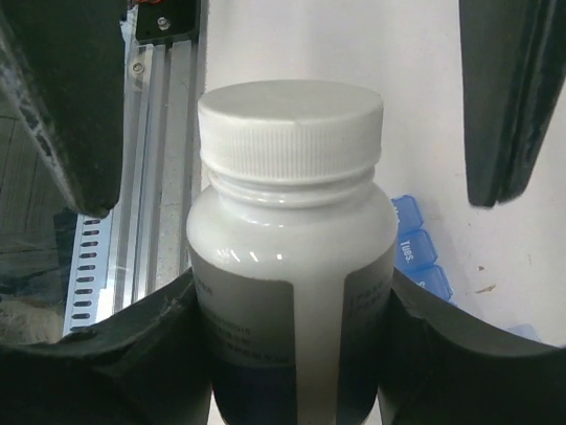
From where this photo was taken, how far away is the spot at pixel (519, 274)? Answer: about 300 mm
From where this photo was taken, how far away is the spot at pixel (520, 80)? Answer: about 70 mm
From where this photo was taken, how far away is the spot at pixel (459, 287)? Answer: about 306 mm
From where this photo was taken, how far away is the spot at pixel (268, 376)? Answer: about 93 mm
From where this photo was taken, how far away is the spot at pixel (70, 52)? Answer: about 90 mm
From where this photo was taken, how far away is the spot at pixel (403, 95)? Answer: about 363 mm
